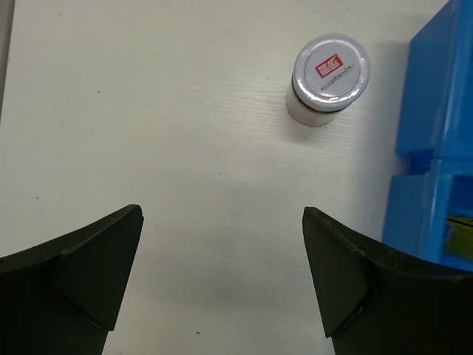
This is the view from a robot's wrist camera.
Question: Could you tell me the width of the white lid?
Options: 2.4 in | 1.4 in
Answer: 2.4 in

Question: I want to know how far the white lid is from the camera.
Options: 17.6 in | 9.3 in | 33.2 in | 4.9 in
Answer: 9.3 in

